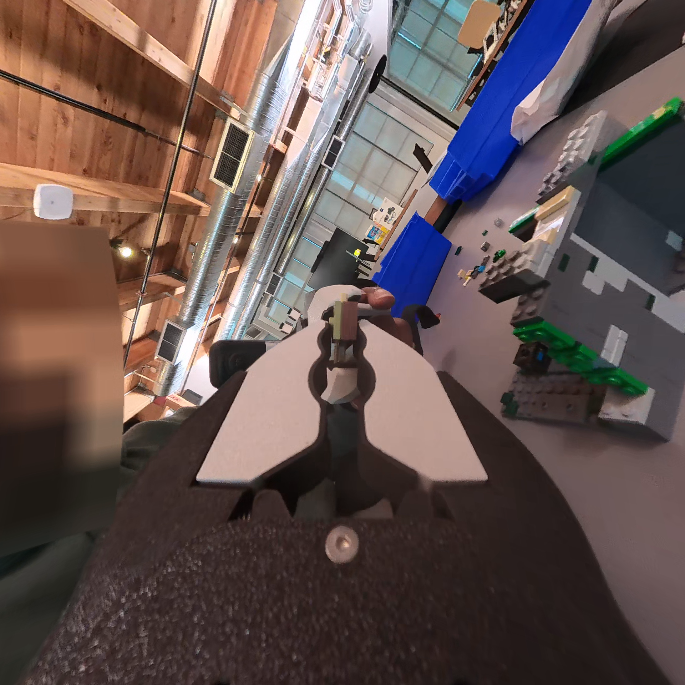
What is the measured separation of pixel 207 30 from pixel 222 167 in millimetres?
1114

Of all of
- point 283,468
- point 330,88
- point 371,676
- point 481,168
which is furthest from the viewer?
point 330,88

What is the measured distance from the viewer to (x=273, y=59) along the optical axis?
296.1cm

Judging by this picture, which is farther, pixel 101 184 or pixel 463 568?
pixel 101 184

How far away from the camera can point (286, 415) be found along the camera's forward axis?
0.259 feet

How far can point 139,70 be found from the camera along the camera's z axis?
2.558m

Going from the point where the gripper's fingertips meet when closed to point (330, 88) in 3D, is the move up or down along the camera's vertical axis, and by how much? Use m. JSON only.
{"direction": "up", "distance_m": 4.130}

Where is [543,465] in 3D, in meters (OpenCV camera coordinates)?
(0.114, 0.070, 0.163)

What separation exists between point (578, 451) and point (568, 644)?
0.472 ft

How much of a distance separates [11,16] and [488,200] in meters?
3.097

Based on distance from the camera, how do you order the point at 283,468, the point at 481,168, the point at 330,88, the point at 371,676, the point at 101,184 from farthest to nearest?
1. the point at 330,88
2. the point at 101,184
3. the point at 481,168
4. the point at 283,468
5. the point at 371,676

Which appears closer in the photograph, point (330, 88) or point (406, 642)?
point (406, 642)

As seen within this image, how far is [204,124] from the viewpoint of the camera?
3542mm

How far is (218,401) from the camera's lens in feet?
0.273

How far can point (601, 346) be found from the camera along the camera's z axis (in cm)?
11.9

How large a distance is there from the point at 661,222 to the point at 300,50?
14.388 ft

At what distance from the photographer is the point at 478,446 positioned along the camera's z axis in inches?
2.79

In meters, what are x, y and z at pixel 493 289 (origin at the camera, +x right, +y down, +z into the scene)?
(0.074, -0.026, 0.141)

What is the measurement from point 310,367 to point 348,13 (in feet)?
19.903

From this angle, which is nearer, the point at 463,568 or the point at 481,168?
the point at 463,568

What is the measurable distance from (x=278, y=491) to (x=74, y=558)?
1.068ft

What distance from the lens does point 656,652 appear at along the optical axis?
0.308ft

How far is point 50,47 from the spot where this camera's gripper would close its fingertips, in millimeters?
3375

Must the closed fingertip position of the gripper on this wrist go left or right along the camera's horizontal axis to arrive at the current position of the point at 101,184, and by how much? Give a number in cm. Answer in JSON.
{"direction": "left", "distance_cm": 223.0}

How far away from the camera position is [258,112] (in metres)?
3.171

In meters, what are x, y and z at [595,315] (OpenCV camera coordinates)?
(0.106, -0.011, 0.121)

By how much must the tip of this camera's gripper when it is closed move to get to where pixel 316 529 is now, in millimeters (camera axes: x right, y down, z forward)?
(-5, 42, -93)
